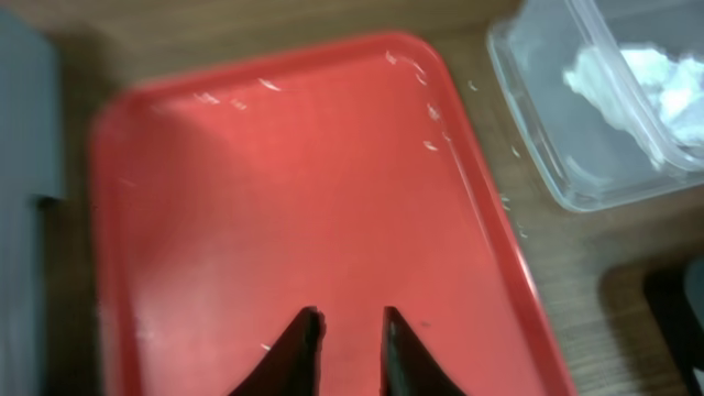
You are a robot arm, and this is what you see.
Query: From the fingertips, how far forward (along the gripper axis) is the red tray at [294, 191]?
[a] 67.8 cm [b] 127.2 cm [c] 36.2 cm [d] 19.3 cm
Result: [d]
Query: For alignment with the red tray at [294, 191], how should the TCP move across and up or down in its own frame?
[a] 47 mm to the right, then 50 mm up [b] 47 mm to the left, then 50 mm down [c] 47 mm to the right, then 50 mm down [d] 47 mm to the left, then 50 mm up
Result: [b]
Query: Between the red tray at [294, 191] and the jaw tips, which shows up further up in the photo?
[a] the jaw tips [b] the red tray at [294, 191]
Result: [b]
